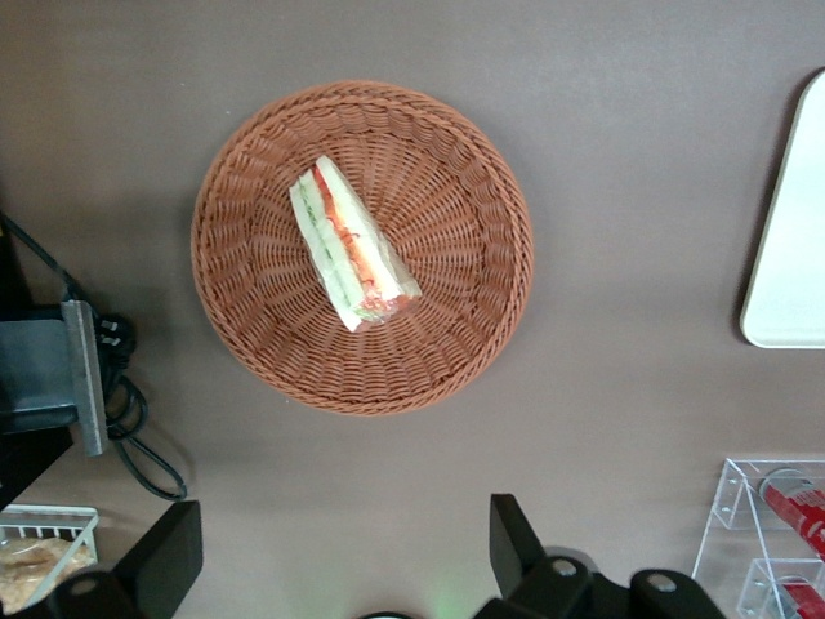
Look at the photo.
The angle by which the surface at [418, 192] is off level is 9 deg.
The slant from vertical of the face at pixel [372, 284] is 50 deg.
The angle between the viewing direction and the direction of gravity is 19 deg.
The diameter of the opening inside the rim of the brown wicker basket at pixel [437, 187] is 0.27 m.
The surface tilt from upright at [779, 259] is 90 deg.
